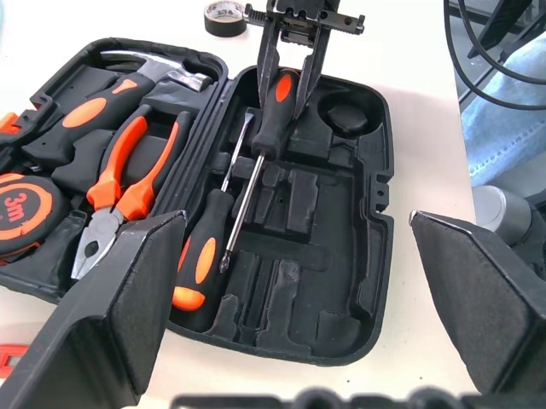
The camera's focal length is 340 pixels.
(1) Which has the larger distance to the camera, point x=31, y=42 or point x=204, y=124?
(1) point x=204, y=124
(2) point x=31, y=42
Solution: (2)
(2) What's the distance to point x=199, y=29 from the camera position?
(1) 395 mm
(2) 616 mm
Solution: (1)
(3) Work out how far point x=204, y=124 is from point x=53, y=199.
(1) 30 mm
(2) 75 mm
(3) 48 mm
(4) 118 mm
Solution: (4)
